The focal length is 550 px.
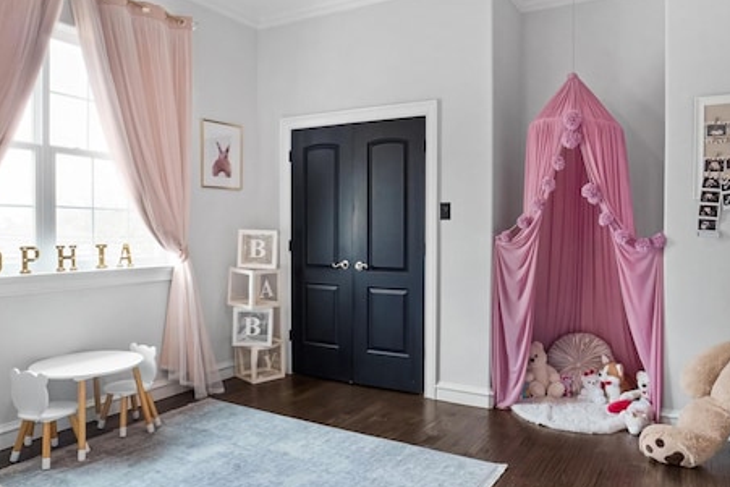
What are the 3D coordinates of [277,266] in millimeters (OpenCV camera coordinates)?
(-712, 188, 4528)

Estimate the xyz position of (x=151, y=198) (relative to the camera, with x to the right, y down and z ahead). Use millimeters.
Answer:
(-1437, -302, 3763)

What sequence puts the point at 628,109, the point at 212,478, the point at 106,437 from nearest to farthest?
the point at 212,478
the point at 106,437
the point at 628,109

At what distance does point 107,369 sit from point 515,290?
2588 millimetres

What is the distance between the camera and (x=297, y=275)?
183 inches

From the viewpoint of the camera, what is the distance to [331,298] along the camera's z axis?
14.7 ft

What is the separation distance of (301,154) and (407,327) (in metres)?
1.67

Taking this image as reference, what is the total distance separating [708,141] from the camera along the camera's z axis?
3165 mm

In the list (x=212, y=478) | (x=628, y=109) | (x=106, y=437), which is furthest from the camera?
(x=628, y=109)

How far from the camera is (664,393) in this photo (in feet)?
10.8

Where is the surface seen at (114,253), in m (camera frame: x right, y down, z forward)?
(-1.69, 0.07, 3.75)

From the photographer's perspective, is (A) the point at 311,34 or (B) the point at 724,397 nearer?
(B) the point at 724,397

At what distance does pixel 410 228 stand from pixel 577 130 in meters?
1.33

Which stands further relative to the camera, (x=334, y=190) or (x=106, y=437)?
(x=334, y=190)

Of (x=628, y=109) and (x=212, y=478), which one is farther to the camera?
(x=628, y=109)

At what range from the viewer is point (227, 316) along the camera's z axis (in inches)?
179

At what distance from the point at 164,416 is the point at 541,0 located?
406cm

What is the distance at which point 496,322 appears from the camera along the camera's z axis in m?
3.83

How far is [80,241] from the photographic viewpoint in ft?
11.6

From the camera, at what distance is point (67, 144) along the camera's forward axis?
3478mm

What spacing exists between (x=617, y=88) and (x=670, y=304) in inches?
67.7

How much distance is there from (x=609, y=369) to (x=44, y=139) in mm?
3864

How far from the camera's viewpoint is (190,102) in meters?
4.04
